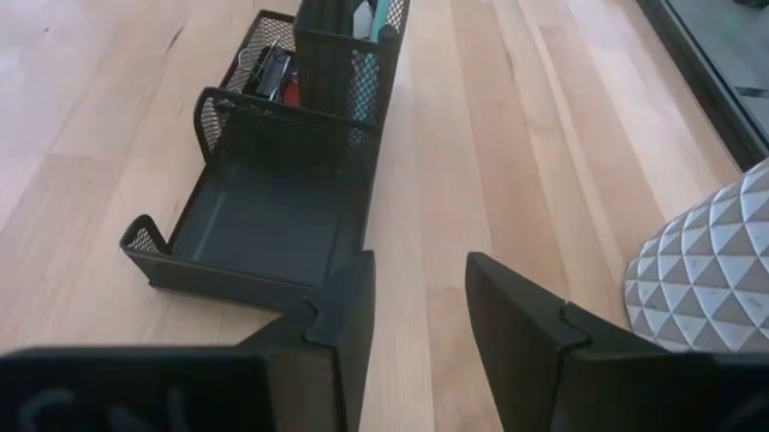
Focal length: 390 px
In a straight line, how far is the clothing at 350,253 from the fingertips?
I don't see any clothing in this image.
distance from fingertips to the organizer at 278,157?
175 millimeters.
